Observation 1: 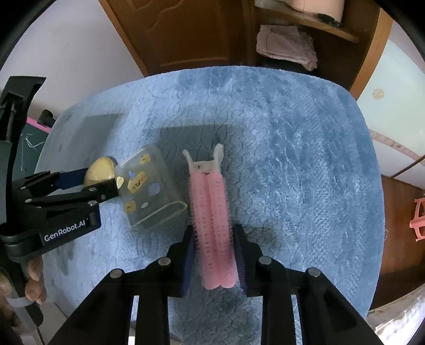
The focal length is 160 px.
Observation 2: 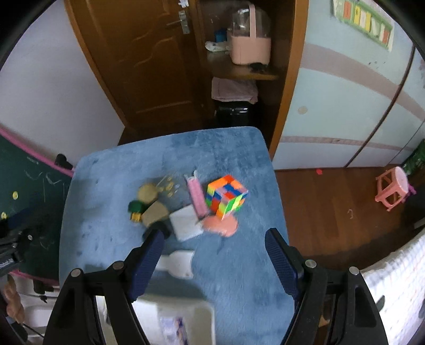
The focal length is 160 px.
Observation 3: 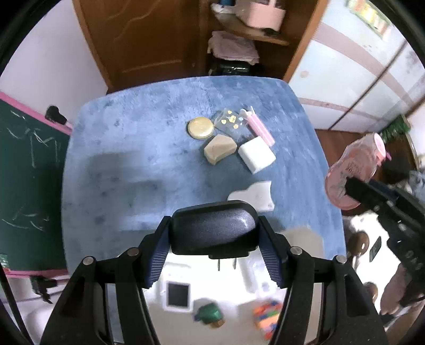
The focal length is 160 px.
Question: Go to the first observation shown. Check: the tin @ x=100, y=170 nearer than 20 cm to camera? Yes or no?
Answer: Yes.

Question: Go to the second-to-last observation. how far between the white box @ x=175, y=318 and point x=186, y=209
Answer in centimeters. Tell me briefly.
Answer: Roughly 22.1 cm.

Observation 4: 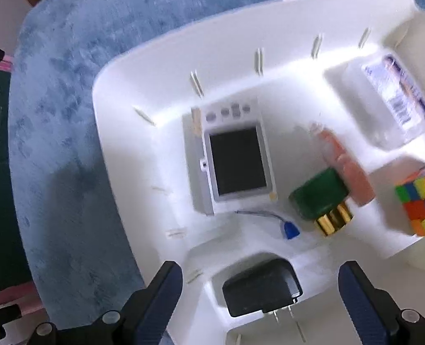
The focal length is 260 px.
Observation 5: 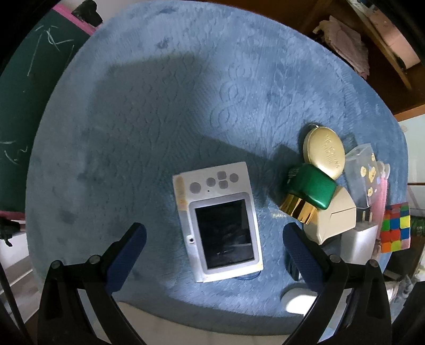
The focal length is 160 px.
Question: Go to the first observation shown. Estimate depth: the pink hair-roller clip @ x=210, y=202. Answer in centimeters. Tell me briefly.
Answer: Approximately 11.3 cm.

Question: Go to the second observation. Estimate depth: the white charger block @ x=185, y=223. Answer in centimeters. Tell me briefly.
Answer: Roughly 31.2 cm from the viewpoint.

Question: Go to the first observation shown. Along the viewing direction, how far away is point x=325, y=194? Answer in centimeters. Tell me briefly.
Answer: About 11.7 cm.

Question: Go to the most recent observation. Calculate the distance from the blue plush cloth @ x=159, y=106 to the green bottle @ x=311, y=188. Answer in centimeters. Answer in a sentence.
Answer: They're about 14.6 cm apart.

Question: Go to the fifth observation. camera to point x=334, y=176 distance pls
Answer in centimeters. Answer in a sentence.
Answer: Its depth is about 12.7 cm.

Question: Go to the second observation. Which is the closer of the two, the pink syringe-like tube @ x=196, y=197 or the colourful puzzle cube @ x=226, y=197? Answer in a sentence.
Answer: The colourful puzzle cube is in front.

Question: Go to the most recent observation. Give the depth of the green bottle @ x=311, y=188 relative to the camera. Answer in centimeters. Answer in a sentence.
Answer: That's 10.7 cm.

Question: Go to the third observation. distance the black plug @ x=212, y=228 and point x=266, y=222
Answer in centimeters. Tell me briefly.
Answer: About 3.5 cm, straight-line.

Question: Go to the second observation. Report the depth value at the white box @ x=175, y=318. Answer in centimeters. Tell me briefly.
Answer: Roughly 22.4 cm.

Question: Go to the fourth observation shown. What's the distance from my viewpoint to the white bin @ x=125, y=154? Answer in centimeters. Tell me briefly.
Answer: Depth: 16.9 cm.

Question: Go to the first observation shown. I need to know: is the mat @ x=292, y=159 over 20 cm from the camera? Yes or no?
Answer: No.

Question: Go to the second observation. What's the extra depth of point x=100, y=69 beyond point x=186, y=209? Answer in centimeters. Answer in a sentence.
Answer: Depth difference is 48.0 cm.

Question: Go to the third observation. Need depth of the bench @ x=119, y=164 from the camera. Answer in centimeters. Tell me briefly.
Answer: About 30.4 cm from the camera.

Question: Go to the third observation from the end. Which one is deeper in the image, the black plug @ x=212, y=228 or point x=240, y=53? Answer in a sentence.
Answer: I think point x=240, y=53.

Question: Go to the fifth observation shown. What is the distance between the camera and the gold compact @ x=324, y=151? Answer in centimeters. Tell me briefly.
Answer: Somewhere near 12.5 cm.

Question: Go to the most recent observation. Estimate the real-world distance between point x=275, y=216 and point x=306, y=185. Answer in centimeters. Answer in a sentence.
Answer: My estimate is 4.4 cm.

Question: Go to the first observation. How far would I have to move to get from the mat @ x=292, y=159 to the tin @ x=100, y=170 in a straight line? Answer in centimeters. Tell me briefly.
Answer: 19.4 cm or so.

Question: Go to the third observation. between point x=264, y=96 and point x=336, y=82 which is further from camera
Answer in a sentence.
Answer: Point x=336, y=82 lies farther out.

